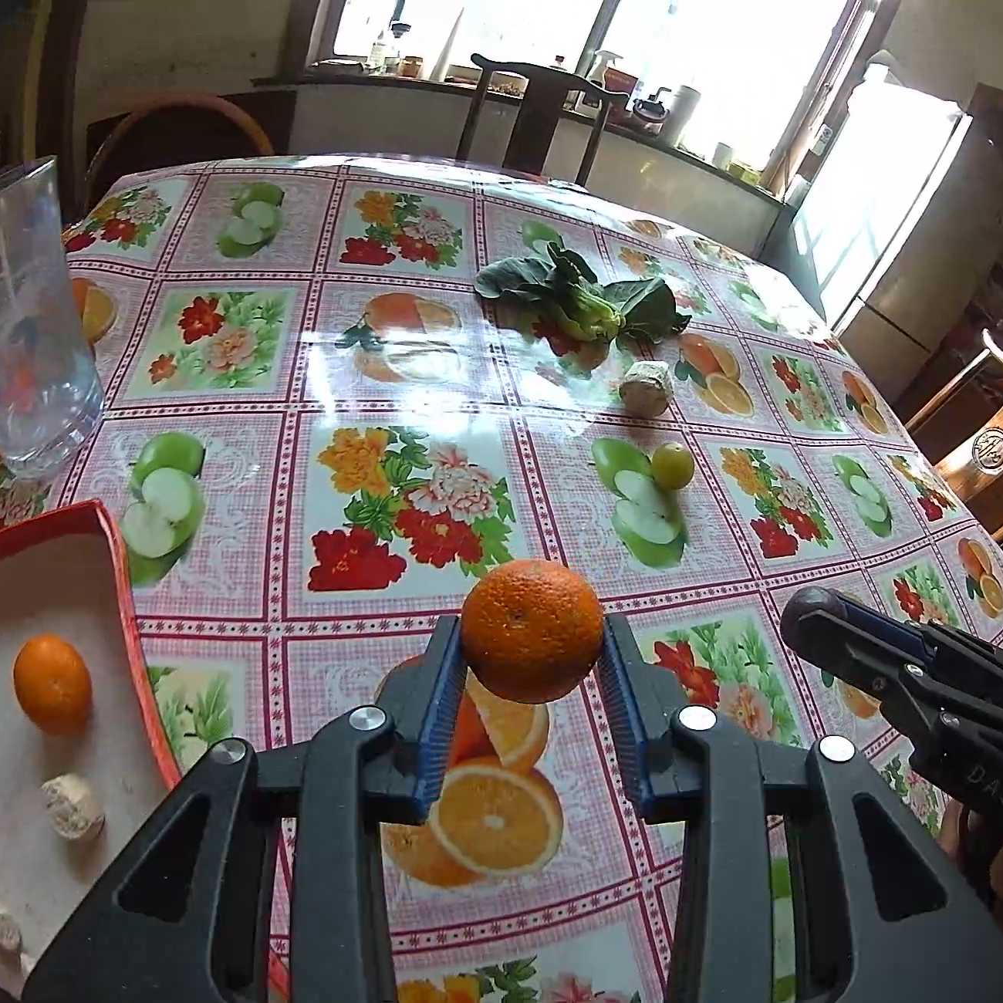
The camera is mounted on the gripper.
Q: How broad is the orange at (530, 621)? Use centimeters.
A: 3.3 cm
Q: Which of the fruit-print cloth or the orange at (530, 621) is the shorter distance from the camera?
A: the orange
Q: distance from the fruit-print cloth at (397, 437) to the orange at (530, 621)? Use centimeters.
A: 15.7 cm
